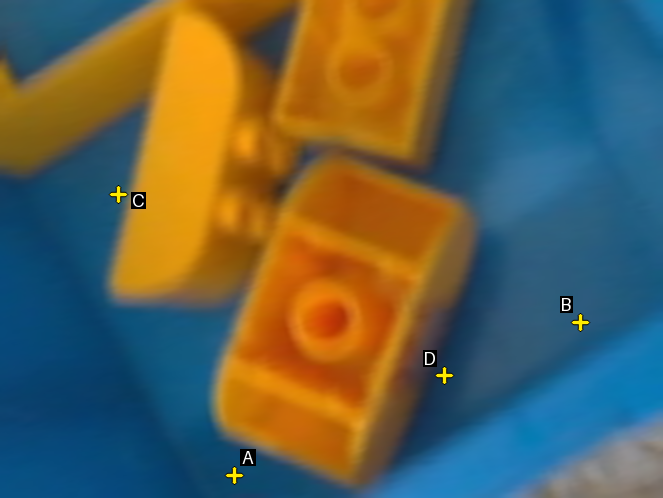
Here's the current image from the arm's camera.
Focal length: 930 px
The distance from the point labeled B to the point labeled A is 9.1 cm.
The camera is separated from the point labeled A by 23.0 cm.
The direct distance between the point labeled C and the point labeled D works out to 9.4 cm.
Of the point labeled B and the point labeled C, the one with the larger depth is the point labeled C.
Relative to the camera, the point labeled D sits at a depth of 21.7 cm.
